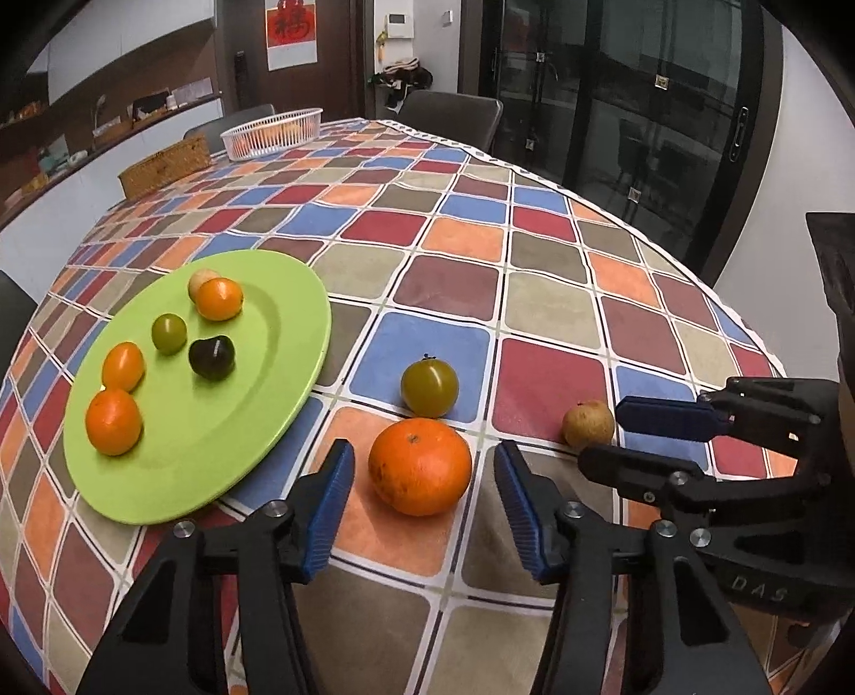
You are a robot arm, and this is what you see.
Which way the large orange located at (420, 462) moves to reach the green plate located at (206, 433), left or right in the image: left.
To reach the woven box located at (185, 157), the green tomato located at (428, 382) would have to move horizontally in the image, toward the left.
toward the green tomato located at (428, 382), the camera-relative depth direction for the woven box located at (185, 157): closer
